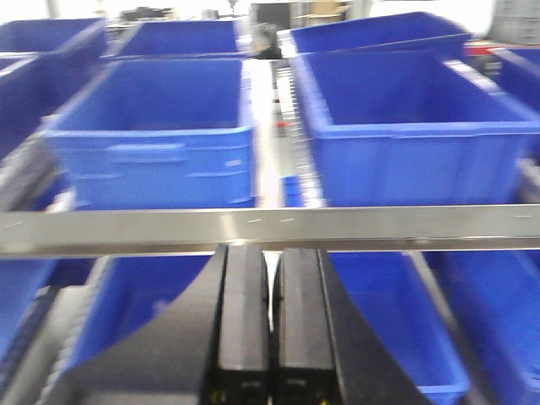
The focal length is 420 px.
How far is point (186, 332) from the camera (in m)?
0.077
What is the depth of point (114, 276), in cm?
112.1
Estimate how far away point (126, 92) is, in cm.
103.0
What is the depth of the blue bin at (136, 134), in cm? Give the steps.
Real span: about 31.8 cm
Edge pixels: (46, 136), (251, 132)
Span in the image = sqrt((251 - 46)^2 + (136 - 132)^2) = 205 px
Depth = focal length * real span / span in the image = 420 * 31.8 / 205 = 65.2 cm
